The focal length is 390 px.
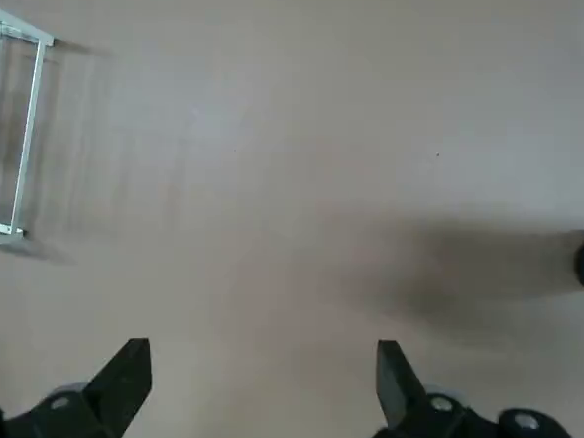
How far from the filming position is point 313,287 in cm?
59.8

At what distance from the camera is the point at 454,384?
0.608 meters

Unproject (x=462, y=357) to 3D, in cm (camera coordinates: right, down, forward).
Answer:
(26.7, 21.7, 60.2)

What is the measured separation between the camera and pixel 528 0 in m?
0.545

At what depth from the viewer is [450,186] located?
576mm

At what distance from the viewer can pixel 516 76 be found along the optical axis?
0.556 metres

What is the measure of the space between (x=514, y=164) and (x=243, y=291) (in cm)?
45.0

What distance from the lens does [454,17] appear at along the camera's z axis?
1.804 ft

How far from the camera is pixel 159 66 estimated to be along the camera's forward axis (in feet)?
1.863

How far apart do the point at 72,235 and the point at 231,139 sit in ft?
0.968

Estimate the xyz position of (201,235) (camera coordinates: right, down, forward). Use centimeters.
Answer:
(-14.0, 2.5, 59.4)

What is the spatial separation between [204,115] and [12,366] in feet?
1.717

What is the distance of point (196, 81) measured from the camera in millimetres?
569

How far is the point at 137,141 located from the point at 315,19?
1.051 feet

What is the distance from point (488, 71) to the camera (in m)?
0.557

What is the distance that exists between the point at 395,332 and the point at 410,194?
0.708ft

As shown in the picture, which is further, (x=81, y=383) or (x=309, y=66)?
(x=81, y=383)

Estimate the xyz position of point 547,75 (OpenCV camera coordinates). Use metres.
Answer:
(0.368, -0.206, 0.555)

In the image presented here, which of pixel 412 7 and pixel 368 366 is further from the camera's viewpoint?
pixel 368 366

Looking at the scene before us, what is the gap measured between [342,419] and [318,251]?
0.280 m

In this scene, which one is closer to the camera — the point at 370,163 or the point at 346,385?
the point at 370,163
